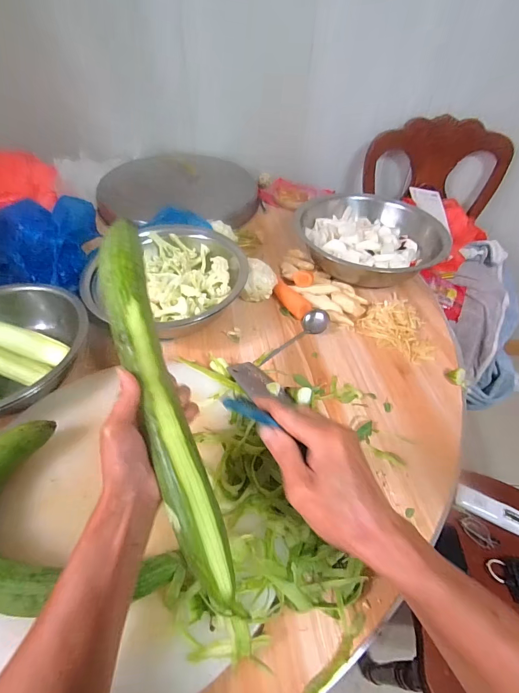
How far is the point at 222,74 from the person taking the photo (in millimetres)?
991

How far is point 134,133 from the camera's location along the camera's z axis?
108.1cm

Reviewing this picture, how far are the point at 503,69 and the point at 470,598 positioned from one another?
1144 millimetres

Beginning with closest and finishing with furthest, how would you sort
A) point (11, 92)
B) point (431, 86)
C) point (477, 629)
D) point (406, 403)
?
point (477, 629) < point (406, 403) < point (431, 86) < point (11, 92)

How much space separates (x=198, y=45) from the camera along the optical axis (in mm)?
948

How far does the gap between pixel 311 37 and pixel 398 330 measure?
810 mm

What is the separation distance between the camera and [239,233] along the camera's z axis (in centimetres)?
89.6

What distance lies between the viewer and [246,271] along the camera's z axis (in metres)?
0.660

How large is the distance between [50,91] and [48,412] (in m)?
1.044

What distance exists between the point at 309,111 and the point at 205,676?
48.29 inches

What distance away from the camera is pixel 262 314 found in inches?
28.16

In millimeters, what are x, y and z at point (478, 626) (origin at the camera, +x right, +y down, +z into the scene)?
(155, 198, 252)

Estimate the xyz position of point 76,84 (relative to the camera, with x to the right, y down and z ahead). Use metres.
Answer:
(-0.514, -0.734, 0.997)

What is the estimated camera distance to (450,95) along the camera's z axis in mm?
941

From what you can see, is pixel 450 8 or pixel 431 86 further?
pixel 431 86

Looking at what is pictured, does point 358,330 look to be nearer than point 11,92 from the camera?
Yes

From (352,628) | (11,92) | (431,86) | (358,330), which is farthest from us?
(11,92)

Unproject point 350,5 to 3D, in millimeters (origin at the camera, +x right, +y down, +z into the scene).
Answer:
(220, -825, 861)

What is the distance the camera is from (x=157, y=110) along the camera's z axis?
1045mm

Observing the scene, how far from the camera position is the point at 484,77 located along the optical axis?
2.931 feet

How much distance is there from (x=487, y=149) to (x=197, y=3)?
0.848 m

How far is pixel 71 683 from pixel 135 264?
378mm

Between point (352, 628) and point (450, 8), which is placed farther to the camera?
point (450, 8)
